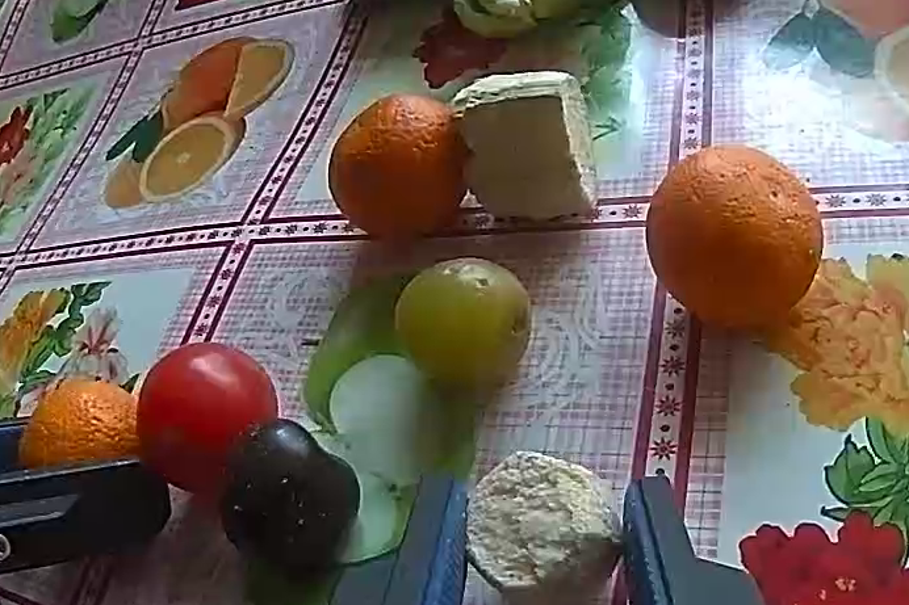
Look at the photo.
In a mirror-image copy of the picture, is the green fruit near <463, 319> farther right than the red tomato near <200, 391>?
no
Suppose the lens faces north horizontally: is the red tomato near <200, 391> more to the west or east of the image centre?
west
